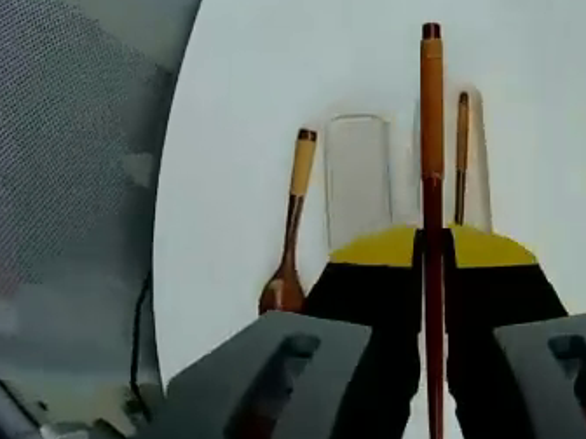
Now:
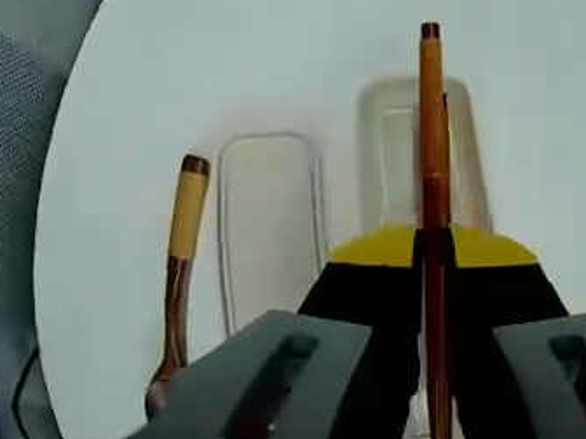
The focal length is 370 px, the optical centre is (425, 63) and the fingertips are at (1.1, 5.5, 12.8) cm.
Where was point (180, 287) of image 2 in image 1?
[296, 217]
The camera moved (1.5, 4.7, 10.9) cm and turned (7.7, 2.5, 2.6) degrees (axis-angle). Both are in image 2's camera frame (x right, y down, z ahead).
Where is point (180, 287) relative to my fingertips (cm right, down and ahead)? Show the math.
Match in image 1: (296, 217)
Lens distortion: too large to triangulate
Depth ≈ 12.3 cm
Right of the camera ≈ -11.8 cm
Down from the camera ≈ 10.8 cm
From the fingertips = (right, down, depth) - fingertips = (-11.8, 10.8, 12.3) - (1.1, 5.5, 12.8) = (-12.9, 5.3, -0.5) cm
Is that point where the fingertips would close? no
